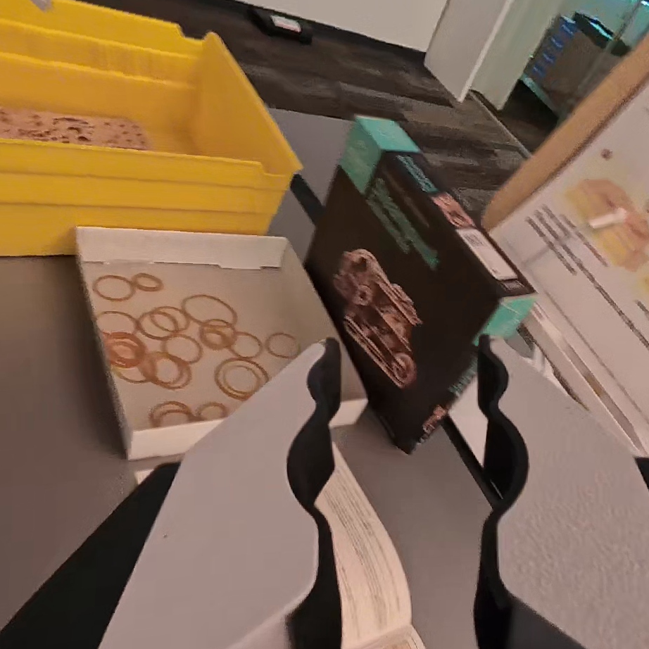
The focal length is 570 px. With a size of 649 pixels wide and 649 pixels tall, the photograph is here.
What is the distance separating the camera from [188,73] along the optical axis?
24.48 inches

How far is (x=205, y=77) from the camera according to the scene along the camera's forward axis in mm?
624

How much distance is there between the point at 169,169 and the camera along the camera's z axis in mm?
453

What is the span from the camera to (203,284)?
512mm

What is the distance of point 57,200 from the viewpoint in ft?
1.452

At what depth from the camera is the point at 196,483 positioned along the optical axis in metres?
0.091

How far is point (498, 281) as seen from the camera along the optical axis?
1.137 ft

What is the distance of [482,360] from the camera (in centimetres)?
12.4

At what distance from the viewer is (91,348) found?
1.421 ft
